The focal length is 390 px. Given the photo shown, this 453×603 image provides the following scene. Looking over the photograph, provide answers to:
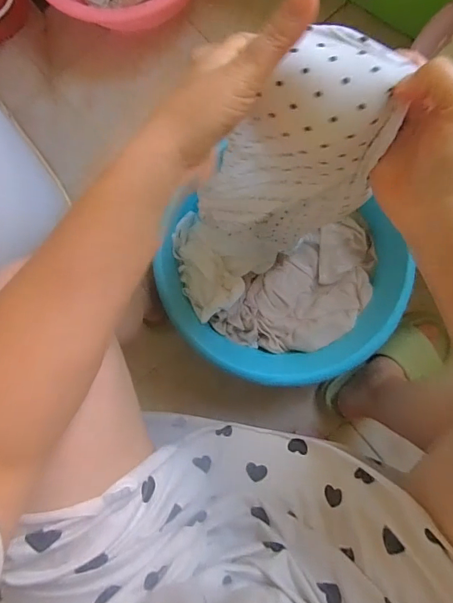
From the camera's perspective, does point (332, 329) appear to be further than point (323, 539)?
Yes

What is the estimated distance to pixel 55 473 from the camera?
0.296 m

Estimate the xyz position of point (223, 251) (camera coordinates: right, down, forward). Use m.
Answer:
(-0.005, -0.086, 0.653)

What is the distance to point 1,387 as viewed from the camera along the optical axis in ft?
0.711

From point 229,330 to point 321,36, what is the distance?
521 millimetres

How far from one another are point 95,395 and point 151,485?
0.384 feet

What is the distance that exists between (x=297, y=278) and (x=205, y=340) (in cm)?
20.5

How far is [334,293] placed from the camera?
70.5 cm

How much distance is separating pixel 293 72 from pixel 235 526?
438mm

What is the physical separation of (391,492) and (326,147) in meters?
0.309

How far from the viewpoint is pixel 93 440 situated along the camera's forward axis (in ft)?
1.056

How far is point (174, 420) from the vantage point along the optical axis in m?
0.603

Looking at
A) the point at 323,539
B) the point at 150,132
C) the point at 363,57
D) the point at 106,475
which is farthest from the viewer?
the point at 323,539

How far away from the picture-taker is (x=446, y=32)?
0.580m

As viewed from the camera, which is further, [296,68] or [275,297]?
[275,297]

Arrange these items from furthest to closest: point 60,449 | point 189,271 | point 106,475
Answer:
point 189,271 > point 106,475 > point 60,449

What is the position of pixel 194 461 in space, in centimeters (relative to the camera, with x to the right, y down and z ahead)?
(-3.5, 16.9, 45.4)

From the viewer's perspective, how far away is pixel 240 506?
0.469m

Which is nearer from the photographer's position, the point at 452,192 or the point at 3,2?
the point at 452,192

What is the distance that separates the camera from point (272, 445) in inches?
20.34

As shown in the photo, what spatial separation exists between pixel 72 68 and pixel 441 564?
959mm

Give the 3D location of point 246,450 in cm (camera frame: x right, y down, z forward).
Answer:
(2.4, 17.7, 51.3)

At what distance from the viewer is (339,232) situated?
0.702m
